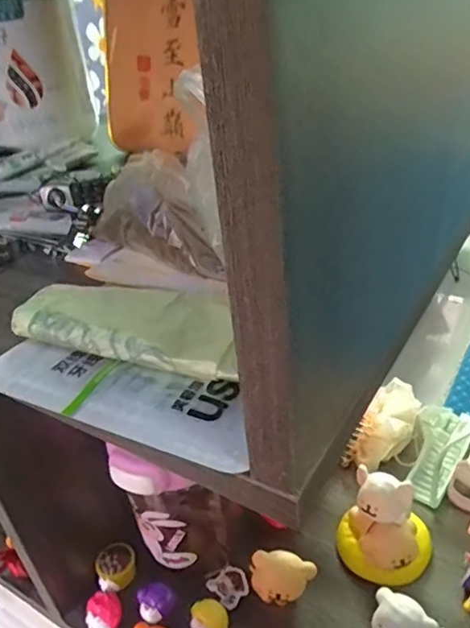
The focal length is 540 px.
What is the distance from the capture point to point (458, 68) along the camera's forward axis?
346 mm

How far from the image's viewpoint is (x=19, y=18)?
45.8 centimetres

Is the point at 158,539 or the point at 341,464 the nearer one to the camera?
the point at 158,539

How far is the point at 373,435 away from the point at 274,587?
0.186m

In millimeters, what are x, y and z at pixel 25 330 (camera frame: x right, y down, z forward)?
(-96, 8, 246)

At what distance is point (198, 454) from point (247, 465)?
1.8cm

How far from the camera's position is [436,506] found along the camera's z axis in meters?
0.479

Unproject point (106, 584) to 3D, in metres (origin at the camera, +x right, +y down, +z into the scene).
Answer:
(-0.105, 0.222, 0.433)

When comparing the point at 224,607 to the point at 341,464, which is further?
the point at 341,464

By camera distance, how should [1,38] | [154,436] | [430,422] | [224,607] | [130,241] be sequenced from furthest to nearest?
[430,422] → [1,38] → [224,607] → [130,241] → [154,436]

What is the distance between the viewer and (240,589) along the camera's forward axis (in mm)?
430

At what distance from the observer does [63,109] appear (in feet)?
1.612

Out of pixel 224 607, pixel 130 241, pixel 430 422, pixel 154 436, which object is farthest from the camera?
pixel 430 422

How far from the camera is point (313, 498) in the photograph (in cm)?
49.9

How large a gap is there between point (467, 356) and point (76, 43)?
1.436 meters

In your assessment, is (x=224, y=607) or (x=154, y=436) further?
(x=224, y=607)

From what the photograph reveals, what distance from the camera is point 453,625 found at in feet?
1.302

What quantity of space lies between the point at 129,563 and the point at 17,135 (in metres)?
0.393

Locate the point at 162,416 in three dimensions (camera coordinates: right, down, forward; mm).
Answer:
(-26, 38, 196)

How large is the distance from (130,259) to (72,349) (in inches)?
2.99

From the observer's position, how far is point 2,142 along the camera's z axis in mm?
502

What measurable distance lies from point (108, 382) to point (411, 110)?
0.250 meters

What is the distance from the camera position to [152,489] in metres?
0.357
